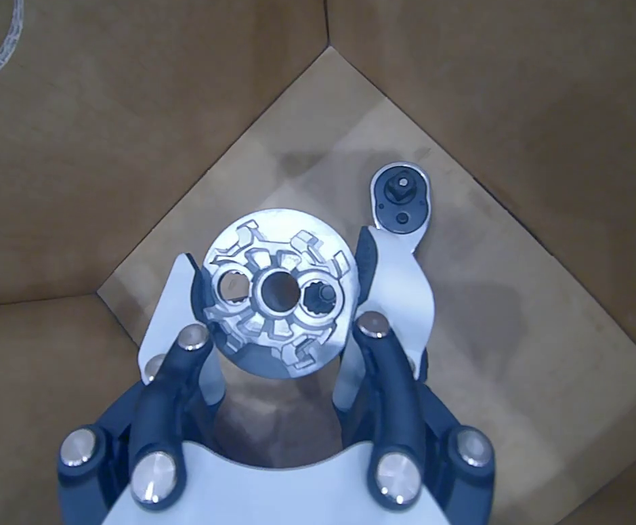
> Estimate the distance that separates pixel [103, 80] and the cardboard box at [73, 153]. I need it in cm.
roughly 3.1 centimeters
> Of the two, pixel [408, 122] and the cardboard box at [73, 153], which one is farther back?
Pixel [408, 122] is the more distant one.
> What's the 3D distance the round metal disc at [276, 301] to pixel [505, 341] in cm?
approx 14.0 centimeters
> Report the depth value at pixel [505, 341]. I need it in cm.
18.6 centimeters or so.
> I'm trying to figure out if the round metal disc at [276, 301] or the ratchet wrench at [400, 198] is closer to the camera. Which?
That's the round metal disc.
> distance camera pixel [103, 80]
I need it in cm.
9.8 centimeters from the camera.
